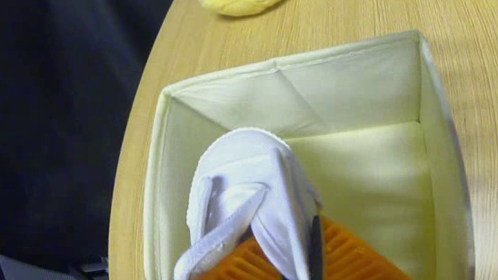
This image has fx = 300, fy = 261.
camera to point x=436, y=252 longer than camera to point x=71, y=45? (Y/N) N
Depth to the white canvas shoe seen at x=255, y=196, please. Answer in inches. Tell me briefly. About 5.2 inches.
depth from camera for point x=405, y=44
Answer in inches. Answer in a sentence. The camera is 5.7 inches from point x=405, y=44.
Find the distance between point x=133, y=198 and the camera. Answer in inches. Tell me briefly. Estimated at 18.1 inches.
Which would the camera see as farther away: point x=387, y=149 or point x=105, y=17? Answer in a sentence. It's point x=105, y=17.
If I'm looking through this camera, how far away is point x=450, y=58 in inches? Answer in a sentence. Point x=450, y=58 sits about 10.5 inches away.
